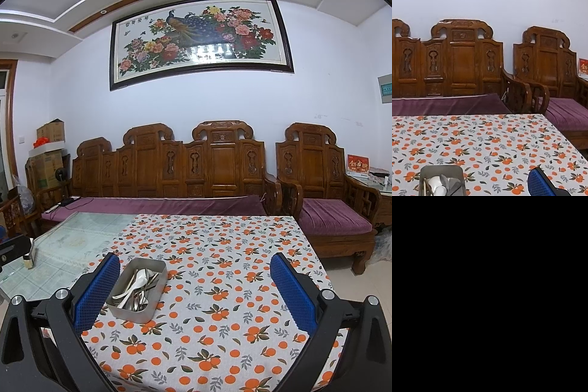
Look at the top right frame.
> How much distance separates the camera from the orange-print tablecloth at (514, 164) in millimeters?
636
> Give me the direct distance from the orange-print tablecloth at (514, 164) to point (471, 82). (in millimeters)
1045
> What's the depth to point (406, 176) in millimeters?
507
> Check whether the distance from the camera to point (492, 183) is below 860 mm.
yes
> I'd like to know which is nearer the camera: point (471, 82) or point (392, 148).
point (392, 148)
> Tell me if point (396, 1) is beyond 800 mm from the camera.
yes
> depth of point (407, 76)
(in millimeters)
1458
